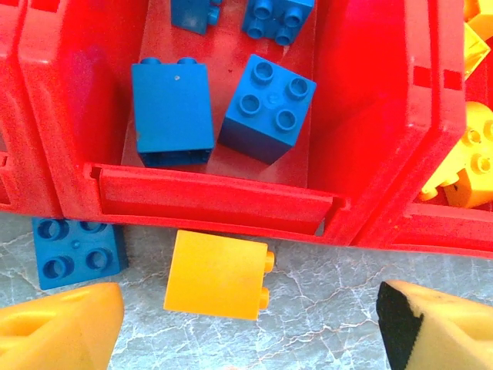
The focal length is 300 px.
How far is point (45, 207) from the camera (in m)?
0.106
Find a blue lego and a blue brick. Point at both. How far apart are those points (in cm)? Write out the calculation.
Blue lego: pixel (172, 99), depth ≈ 12.7 cm
Blue brick: pixel (267, 109), depth ≈ 12.7 cm
Offset across the image ≈ 4.0 cm
Depth offset = 12.7 - 12.7 = 0.0 cm
Straight-line distance = √(offset across the image² + depth offset²) = √(4.0² + 0.0²) = 4.0 cm
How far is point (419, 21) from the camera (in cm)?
10.0
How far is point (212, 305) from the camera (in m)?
0.119
